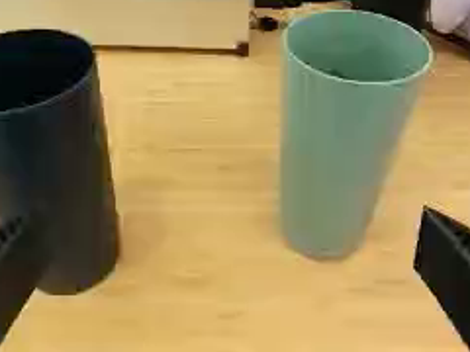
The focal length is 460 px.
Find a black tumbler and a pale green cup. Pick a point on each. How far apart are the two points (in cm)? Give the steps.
Black tumbler: pixel (42, 175), depth ≈ 25.8 cm
Pale green cup: pixel (355, 63), depth ≈ 33.3 cm
Difference in the image plane ≈ 20.6 cm
Depth difference = 33.3 − 25.8 = 7.5 cm
Straight-line distance = √(difference in the image plane² + depth difference²) = √(20.6² + 7.5²) = 21.9 cm
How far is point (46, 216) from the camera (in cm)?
27.8
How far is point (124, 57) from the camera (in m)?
0.59
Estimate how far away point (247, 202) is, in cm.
40.1
